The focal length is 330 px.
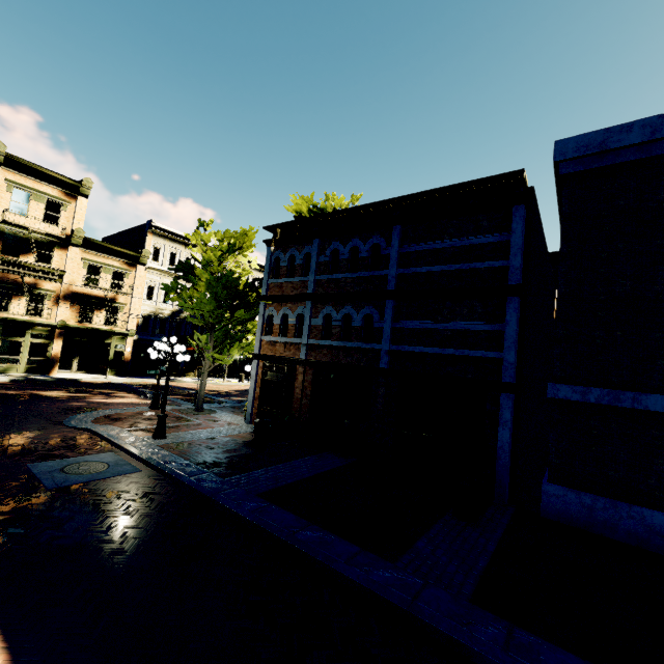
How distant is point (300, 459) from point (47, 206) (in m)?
27.9

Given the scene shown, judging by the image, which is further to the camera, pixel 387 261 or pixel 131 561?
pixel 387 261

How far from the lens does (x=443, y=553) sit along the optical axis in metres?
6.45

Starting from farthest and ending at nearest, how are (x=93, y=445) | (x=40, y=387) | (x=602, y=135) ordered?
(x=40, y=387) → (x=93, y=445) → (x=602, y=135)

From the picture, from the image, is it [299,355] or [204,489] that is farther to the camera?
[299,355]

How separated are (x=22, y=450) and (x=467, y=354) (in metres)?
13.7

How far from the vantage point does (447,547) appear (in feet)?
22.0

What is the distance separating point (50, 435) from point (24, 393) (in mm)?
9581

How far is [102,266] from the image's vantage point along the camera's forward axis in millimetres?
27547

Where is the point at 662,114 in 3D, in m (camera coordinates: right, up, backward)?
(8.23, 5.41, -8.27)

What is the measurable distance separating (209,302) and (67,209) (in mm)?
18770

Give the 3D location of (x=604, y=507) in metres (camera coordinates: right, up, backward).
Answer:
(6.63, -4.28, -8.09)

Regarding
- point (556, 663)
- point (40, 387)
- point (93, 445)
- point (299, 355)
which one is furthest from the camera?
point (40, 387)

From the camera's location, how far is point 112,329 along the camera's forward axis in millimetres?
28484

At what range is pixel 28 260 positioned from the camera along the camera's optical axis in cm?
2295

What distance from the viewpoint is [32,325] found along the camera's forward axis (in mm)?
24094

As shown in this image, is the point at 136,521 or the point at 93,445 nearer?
the point at 136,521

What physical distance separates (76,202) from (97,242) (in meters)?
3.17

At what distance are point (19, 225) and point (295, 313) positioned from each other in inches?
879

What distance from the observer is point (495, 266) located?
33.6 feet

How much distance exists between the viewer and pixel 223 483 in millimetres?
8602

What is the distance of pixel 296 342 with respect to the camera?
14844 millimetres

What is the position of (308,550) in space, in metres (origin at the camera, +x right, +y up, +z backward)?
(-0.43, -3.98, -6.05)
